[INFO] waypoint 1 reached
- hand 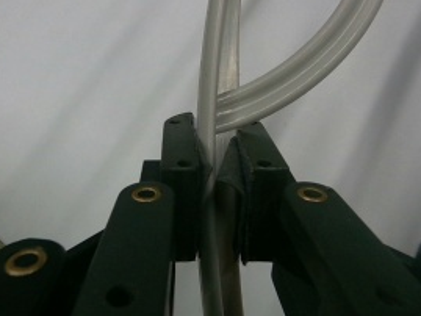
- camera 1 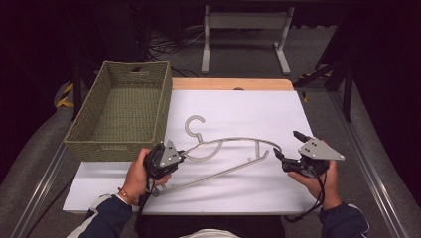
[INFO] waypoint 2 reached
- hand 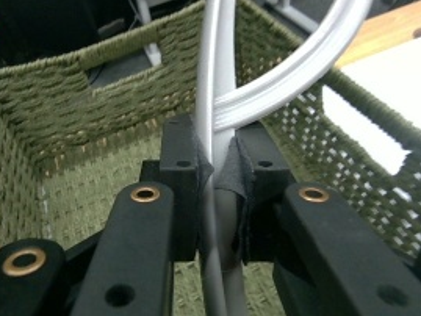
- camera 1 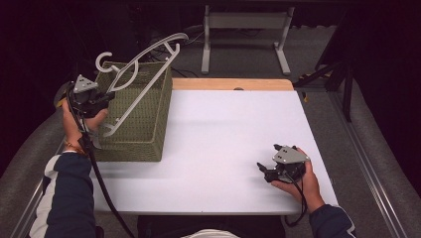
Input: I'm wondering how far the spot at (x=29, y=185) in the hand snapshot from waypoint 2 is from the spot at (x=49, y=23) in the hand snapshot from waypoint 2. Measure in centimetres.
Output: Approx. 142.0 centimeters.
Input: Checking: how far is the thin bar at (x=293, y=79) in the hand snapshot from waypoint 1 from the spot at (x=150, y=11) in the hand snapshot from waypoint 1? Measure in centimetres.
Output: Approx. 19.5 centimeters.
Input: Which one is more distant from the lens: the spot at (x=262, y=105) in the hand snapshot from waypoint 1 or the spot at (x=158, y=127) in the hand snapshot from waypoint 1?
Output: The spot at (x=158, y=127) in the hand snapshot from waypoint 1.
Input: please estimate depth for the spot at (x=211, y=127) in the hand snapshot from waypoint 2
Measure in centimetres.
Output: Approx. 10.1 centimeters.
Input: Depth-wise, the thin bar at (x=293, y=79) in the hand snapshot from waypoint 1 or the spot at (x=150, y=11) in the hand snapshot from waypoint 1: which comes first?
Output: The thin bar at (x=293, y=79) in the hand snapshot from waypoint 1.
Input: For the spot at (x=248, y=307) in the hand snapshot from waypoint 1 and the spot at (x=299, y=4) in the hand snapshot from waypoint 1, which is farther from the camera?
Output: The spot at (x=299, y=4) in the hand snapshot from waypoint 1.
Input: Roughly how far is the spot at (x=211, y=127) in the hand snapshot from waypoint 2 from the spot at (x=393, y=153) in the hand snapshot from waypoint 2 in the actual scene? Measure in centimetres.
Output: Approx. 29.5 centimeters.
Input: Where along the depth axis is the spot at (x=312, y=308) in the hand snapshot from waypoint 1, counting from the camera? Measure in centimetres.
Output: Approx. 6.9 centimeters.
